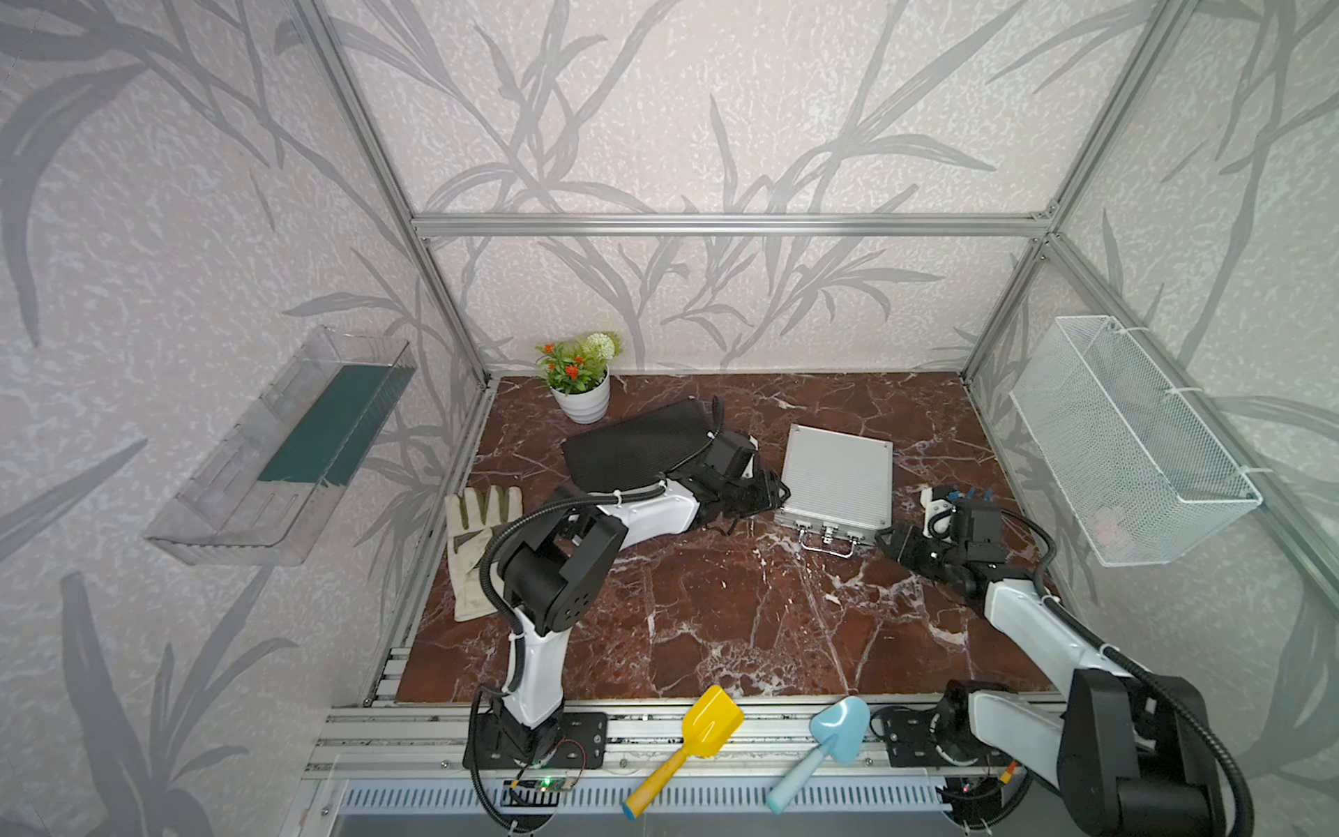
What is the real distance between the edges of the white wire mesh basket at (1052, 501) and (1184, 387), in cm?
22.8
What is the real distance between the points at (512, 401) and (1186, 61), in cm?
129.2
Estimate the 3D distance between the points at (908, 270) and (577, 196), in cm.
67.3
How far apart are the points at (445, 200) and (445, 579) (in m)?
0.687
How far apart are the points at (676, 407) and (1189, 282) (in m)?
0.840
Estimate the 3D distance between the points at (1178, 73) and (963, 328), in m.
0.534
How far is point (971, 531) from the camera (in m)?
0.702
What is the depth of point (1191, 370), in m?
0.716
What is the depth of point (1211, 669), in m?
0.689
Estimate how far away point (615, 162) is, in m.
0.896
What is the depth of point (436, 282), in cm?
103.2
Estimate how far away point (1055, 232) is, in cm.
95.5
